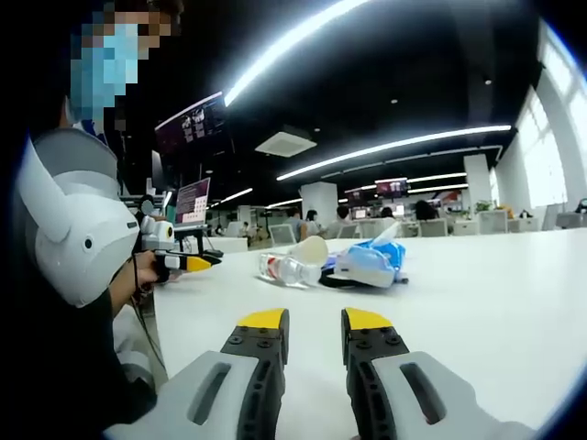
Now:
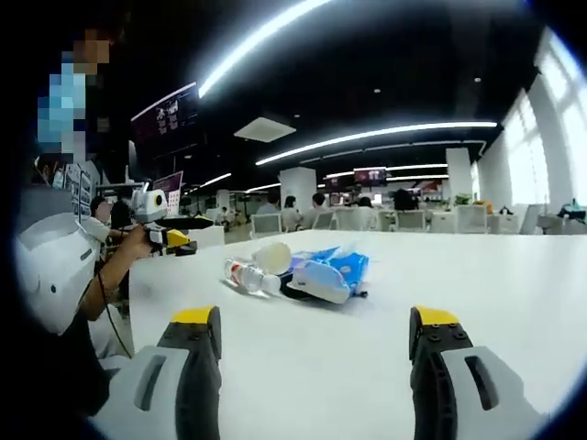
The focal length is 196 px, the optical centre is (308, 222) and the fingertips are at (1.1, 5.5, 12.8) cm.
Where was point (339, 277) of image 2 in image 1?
[384, 260]
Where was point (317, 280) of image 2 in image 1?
[361, 264]
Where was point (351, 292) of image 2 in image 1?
[394, 278]
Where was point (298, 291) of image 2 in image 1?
[338, 281]
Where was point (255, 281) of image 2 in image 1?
[294, 273]
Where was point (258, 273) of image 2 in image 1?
[297, 264]
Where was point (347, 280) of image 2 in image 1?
[391, 263]
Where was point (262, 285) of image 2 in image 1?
[302, 275]
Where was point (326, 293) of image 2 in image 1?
[371, 277]
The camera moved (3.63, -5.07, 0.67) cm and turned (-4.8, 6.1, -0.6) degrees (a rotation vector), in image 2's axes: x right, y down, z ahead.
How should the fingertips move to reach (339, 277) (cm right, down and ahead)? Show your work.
Match in image 1: (384, 260)
Lens distortion: small
Corrected for the turn = (384, 260) rotated by (4.8, -6.1, 0.6) degrees = (360, 243)
Disparity in y = 243 - 277 = -34 px
Pixels from centre = 243 - 222 = 21 px
Depth = (focal length * move down - pixels from centre * move ahead) / disparity = (196 * (-5.07) - 21 * 0.67) / (-34) = (-993.72 - 14.07) / (-34) = -1007.79 / (-34) = 29.6 cm
Right of the camera ≈ 4.9 cm
Down from the camera ≈ 8.7 cm
Offset = (right, down, depth) - fingertips = (4.9, 8.7, 29.6) - (1.1, 5.5, 12.8) = (3.8, 3.2, 16.8) cm
Between the fingers? no
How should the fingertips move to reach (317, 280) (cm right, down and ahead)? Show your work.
Match in image 1: (361, 264)
Lens distortion: small
Corrected for the turn = (361, 264) rotated by (4.8, -6.1, 0.6) degrees = (338, 247)
Disparity in y = 247 - 280 = -33 px
Pixels from centre = 247 - 222 = 25 px
Depth = (focal length * move down - pixels from centre * move ahead) / disparity = (196 * (-5.07) - 25 * 0.67) / (-33) = (-993.72 - 16.75) / (-33) = -1010.47 / (-33) = 30.6 cm
Right of the camera ≈ 1.5 cm
Down from the camera ≈ 9.3 cm
Offset = (right, down, depth) - fingertips = (1.5, 9.3, 30.6) - (1.1, 5.5, 12.8) = (0.4, 3.8, 17.8) cm
Between the fingers? no
